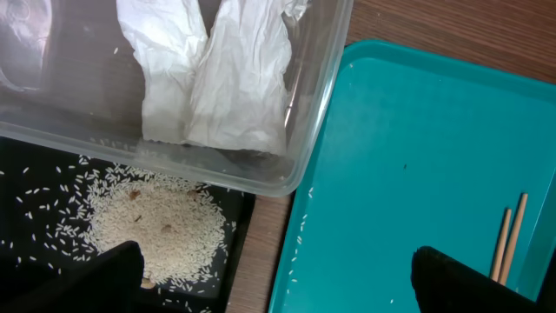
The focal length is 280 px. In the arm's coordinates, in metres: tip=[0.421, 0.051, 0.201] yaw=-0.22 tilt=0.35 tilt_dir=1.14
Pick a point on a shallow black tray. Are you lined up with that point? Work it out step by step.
Shallow black tray: pixel (22, 155)
Spot straight below the gripper: (265, 189)
Gap right in the picture ≈ -0.240 m
Gap up in the picture ≈ 0.013 m
Picture right, in the arm's axes = (cos(yaw), sin(yaw)) = (cos(-0.22), sin(-0.22)) = (0.976, -0.218)
Picture up, in the arm's axes = (-sin(yaw), cos(yaw)) = (0.218, 0.976)
Move = gap right * picture right + gap up * picture up = -0.240 * (0.976, -0.218) + 0.013 * (0.218, 0.976) = (-0.231, 0.065) m
Target = tip + move = (0.421, 0.051) + (-0.231, 0.065) = (0.190, 0.116) m
Length of the move = sqrt((-0.231)^2 + 0.065^2) = 0.240 m
Lined up (within 0.02 m)? 0.240 >= 0.02, so no
